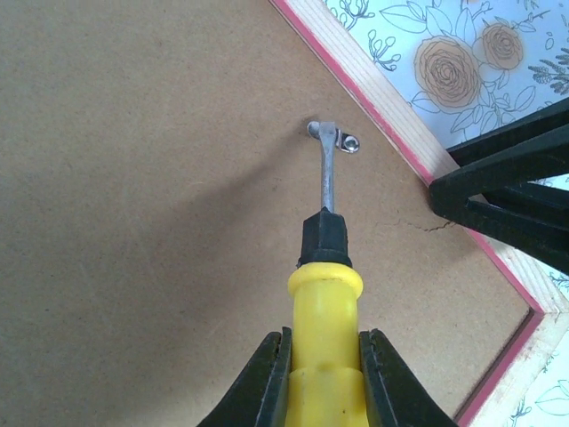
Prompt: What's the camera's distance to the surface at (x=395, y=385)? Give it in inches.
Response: Depth: 2.6 inches.

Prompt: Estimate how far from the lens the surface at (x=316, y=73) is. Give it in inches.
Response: 6.2 inches.

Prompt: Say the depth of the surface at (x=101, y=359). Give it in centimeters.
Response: It's 12.7 centimeters away.

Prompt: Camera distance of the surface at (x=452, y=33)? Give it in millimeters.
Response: That's 189 millimeters.

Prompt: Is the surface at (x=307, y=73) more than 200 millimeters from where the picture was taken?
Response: no

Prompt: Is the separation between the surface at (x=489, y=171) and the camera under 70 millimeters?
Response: no

